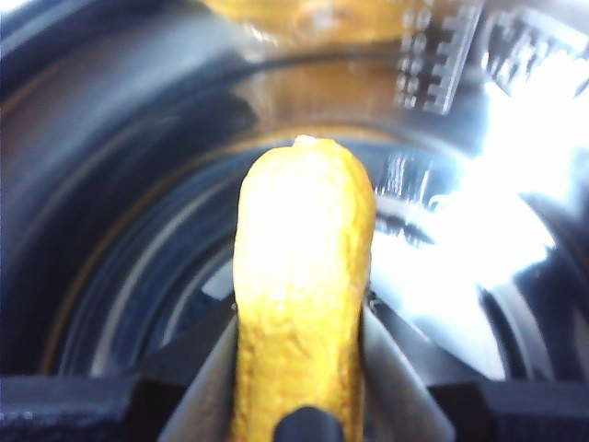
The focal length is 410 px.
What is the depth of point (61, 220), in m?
0.119
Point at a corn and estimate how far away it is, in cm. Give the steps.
Location: (304, 295)
Edges: (234, 287), (364, 294)
Apparent size = √((364 - 234)² + (294 - 287)²) = 130 px
True size ≈ 3.3 cm
Depth = focal length · true size / apparent size = 410 · 3.3 / 130 = 10.4 cm
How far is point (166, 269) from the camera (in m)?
0.141
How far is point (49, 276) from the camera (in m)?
0.121
